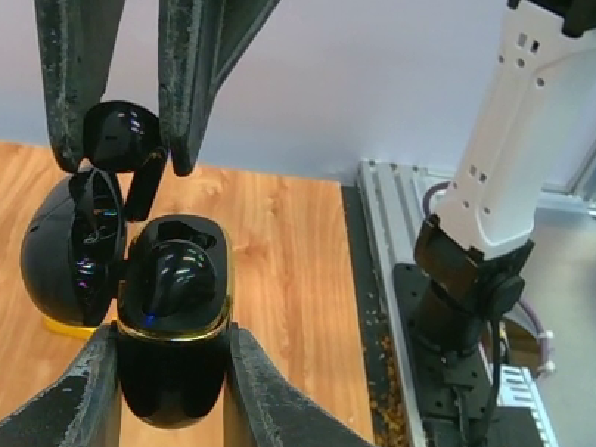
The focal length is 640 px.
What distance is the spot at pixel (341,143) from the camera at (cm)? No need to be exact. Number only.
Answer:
89
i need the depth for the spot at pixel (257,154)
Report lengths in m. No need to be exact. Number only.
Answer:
0.89
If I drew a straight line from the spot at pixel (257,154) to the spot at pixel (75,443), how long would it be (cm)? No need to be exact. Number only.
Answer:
82
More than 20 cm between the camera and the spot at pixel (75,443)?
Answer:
nope
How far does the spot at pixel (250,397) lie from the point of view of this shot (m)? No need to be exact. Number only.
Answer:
0.10
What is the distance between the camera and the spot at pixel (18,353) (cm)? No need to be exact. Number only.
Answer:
54
